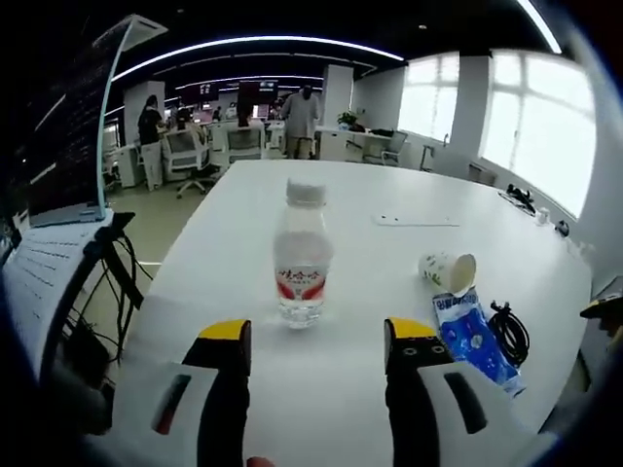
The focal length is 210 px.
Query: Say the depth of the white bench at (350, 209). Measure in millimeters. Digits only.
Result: 521
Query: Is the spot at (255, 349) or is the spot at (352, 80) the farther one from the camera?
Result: spot at (352, 80)
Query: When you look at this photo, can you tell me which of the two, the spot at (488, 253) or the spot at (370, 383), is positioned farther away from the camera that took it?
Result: spot at (488, 253)
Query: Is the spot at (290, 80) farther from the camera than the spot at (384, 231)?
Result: Yes.
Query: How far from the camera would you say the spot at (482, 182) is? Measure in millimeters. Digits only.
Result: 1758
